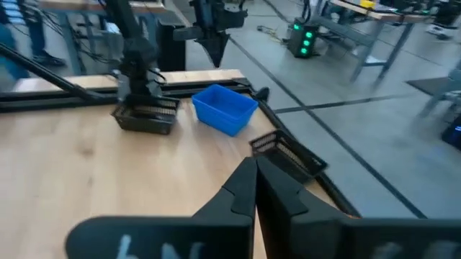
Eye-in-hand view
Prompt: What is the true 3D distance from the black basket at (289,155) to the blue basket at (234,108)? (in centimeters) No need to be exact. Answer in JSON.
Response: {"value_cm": 22}

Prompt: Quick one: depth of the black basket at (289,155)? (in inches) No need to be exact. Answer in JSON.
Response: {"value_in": 23}

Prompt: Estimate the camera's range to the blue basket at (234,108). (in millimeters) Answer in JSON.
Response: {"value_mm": 712}

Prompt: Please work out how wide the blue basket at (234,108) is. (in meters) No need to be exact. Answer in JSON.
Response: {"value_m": 0.16}

